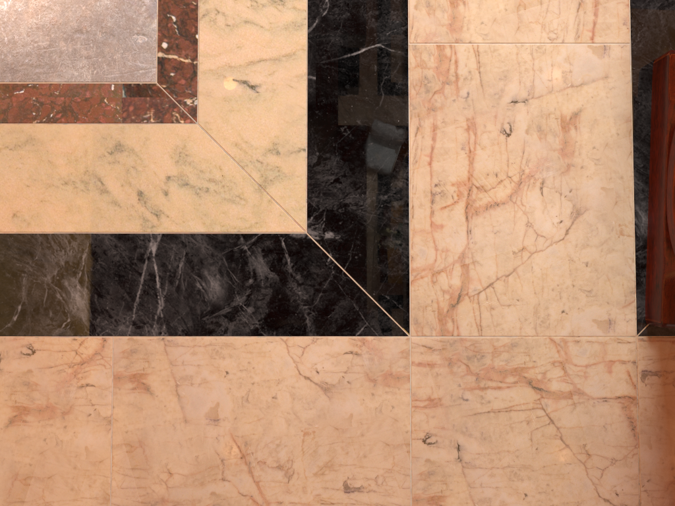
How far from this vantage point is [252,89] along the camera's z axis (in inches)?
51.7

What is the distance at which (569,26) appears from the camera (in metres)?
1.32

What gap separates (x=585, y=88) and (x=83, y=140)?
1133mm

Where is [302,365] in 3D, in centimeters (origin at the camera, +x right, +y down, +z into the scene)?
(-8, 30, 129)

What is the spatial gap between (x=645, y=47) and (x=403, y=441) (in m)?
1.04

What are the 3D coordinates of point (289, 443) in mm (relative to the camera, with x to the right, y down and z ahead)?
(-106, 470, 1281)

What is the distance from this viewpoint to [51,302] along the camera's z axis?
1.29m

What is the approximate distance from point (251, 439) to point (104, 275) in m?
0.49

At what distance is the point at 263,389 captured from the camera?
4.22 feet

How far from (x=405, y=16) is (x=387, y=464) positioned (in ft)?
3.28

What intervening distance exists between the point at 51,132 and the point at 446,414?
1080 mm

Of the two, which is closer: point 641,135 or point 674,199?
point 674,199

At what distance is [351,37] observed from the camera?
4.32 ft

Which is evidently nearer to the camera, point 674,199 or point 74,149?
point 674,199

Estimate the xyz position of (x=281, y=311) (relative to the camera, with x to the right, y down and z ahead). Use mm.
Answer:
(-123, 181, 1294)

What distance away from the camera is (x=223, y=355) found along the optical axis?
1.29 m

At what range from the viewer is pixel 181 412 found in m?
1.28

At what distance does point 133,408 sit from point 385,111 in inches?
34.0

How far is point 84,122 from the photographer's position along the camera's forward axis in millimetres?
1309

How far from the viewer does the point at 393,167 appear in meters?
1.31
